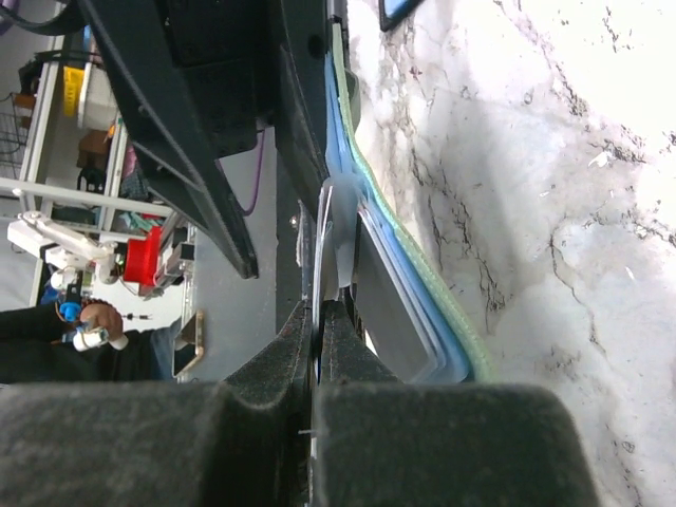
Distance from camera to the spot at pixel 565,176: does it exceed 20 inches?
no
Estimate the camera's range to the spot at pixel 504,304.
7.9 inches
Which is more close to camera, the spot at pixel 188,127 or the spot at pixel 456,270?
the spot at pixel 188,127
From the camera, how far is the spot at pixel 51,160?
80.0 inches
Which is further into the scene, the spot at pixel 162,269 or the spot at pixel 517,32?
the spot at pixel 162,269
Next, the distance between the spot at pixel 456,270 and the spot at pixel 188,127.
6.1 inches
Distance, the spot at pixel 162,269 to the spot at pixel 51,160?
62.8 inches
